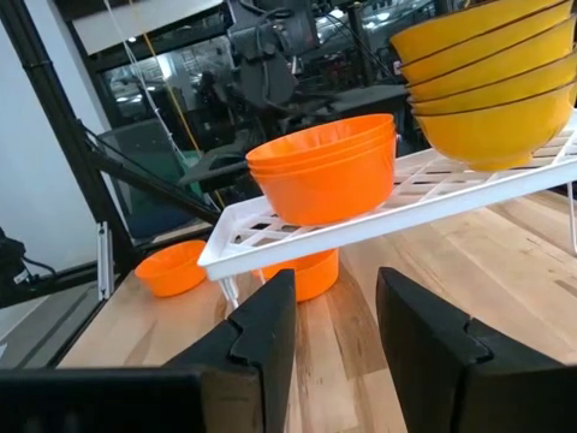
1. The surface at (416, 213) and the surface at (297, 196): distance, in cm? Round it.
8 centimeters.
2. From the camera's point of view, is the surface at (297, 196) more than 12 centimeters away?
Yes.
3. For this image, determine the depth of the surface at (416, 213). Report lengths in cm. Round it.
26 centimeters.
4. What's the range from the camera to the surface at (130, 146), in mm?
2362 millimeters.
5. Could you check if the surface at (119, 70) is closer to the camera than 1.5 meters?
No.
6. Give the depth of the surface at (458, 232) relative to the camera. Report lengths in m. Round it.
0.53 meters.
